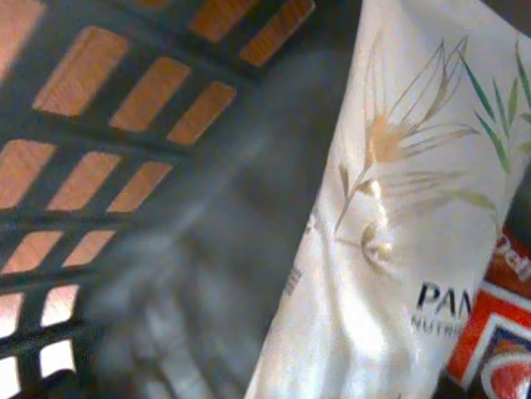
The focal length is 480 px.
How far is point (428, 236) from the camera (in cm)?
10.5
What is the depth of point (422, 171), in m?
0.103
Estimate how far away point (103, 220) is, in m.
0.169
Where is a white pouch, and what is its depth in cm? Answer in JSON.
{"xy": [456, 83], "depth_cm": 10.2}
